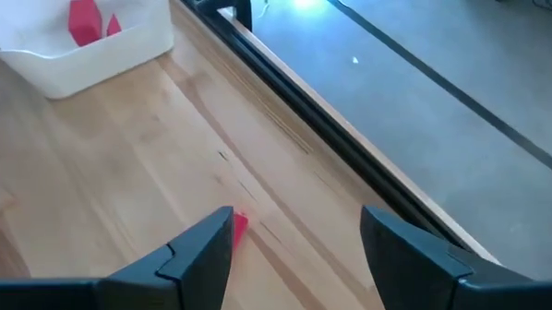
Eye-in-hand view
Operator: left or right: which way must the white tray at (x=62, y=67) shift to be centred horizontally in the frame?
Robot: right
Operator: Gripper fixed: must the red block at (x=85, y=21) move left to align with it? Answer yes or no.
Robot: no
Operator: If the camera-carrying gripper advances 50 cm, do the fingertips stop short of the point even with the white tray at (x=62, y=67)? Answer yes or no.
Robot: no
